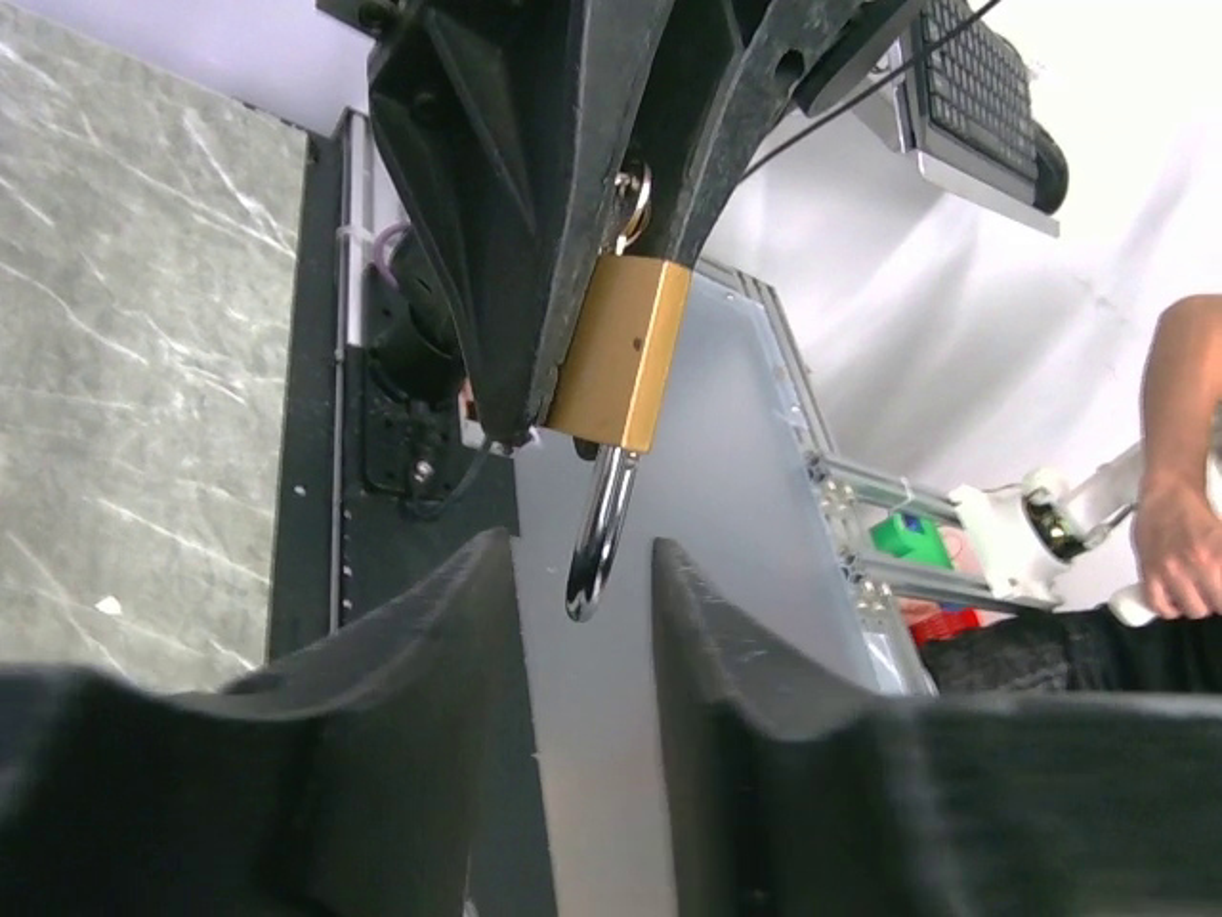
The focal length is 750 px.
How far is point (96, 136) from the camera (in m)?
0.49
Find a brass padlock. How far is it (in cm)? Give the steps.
Position in the image: (621, 352)
Edges: (596, 442), (645, 258)
Apparent size = sqrt((645 - 596)**2 + (442 - 258)**2) = 190 px
Physical size ~ 3.1 cm
Depth = focal length * physical size / apparent size = 750 * 3.1 / 190 = 12.2 cm
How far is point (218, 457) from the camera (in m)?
0.42
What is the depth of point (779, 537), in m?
0.72
